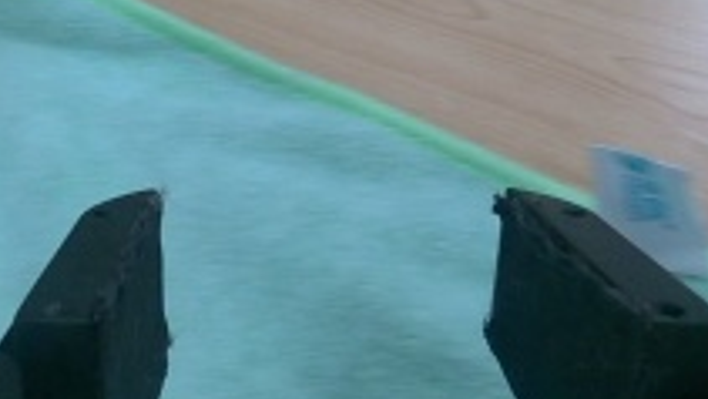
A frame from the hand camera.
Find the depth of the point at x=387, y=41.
213mm

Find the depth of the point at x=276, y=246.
170mm

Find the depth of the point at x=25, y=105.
195mm

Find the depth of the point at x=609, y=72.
206mm

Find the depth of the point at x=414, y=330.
158mm

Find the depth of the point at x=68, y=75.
203mm

